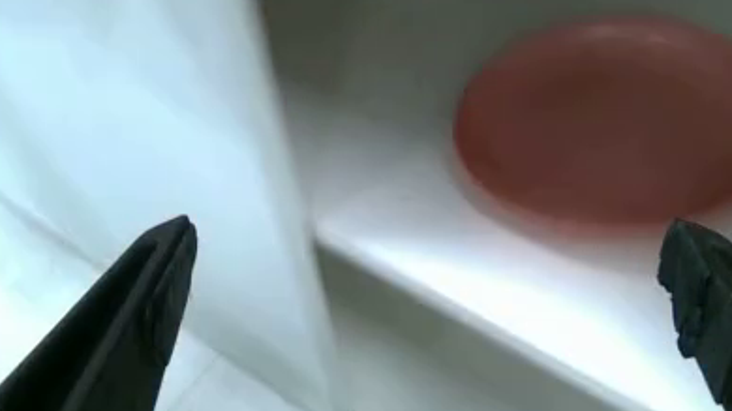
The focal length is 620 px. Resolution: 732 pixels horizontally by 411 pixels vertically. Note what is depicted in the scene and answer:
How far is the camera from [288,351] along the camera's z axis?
45.9 centimetres

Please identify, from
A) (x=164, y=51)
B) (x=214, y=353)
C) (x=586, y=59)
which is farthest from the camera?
(x=214, y=353)

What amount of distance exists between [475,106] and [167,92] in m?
0.16

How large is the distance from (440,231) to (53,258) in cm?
69.5

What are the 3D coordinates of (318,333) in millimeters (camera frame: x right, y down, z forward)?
(-32, 86, 410)

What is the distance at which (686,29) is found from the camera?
1.061 ft

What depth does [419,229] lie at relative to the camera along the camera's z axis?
0.31 metres

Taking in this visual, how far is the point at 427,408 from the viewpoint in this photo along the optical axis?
1.745 ft

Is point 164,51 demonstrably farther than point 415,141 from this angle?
No

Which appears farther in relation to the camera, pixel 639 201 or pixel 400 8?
pixel 400 8

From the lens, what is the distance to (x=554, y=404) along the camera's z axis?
519mm

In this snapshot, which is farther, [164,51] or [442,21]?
[442,21]

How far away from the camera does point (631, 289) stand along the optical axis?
27.8 centimetres

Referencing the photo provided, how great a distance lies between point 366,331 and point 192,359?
0.25 metres

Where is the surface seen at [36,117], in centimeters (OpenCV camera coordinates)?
(-21.4, -5.7, 41.5)

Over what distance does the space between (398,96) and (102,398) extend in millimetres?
301

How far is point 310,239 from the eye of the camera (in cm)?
33.2

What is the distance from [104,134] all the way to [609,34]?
0.29 metres

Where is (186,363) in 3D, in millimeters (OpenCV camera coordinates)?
(-208, 185, 716)

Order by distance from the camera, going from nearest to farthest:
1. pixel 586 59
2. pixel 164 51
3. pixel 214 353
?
pixel 164 51, pixel 586 59, pixel 214 353

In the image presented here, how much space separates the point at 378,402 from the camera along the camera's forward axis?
542 millimetres

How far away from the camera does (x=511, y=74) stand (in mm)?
344

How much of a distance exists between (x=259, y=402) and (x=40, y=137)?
366 mm
